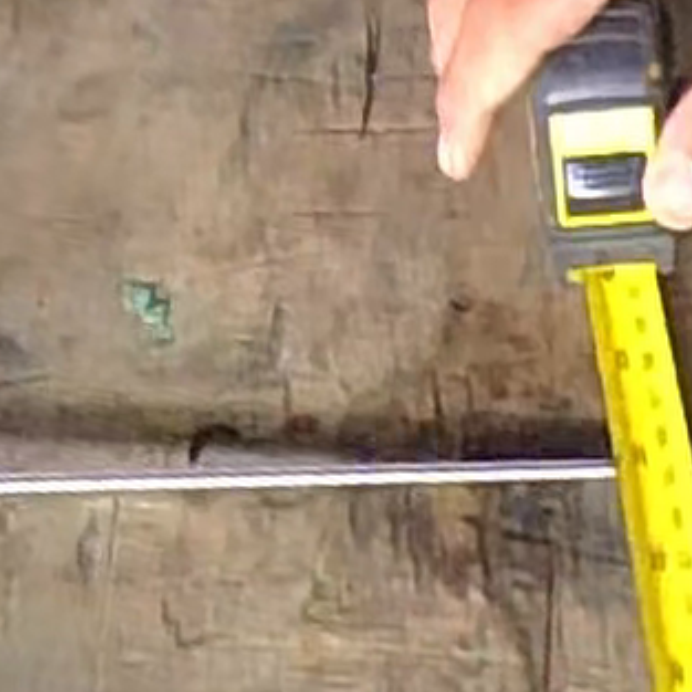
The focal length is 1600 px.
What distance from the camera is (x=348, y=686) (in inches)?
14.05

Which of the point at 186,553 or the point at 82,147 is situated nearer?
the point at 186,553

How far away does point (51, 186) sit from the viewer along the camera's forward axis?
421 millimetres

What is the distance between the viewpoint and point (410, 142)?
1.420 feet

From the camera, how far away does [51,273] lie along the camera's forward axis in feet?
1.337

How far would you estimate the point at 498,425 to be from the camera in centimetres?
38.9

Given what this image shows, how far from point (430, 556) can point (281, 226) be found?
0.317 feet

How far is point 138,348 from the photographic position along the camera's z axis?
397 mm

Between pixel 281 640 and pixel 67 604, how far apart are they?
0.049 metres

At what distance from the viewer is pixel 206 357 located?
39.6 cm

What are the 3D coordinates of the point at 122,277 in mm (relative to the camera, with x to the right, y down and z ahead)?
(-57, -17, 407)

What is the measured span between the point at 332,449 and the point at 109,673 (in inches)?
2.85

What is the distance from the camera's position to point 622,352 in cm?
39.4

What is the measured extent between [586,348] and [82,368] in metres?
0.124

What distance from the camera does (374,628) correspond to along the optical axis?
14.31 inches

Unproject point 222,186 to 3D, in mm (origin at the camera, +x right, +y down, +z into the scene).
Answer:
(-33, -42, 423)

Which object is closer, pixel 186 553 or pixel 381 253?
pixel 186 553

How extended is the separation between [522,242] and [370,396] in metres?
0.060

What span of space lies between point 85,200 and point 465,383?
0.112m

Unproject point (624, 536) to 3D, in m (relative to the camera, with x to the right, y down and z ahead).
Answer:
(0.063, 0.043, 0.371)
